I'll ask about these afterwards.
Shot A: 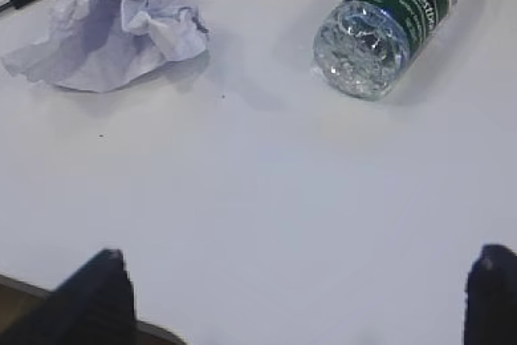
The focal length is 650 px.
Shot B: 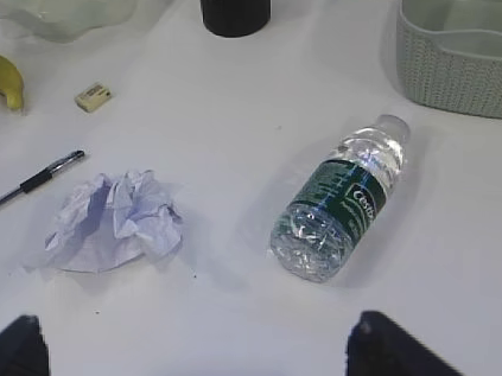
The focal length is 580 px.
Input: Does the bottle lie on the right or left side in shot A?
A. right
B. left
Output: A. right
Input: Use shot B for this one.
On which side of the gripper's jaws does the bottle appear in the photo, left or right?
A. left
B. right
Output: B. right
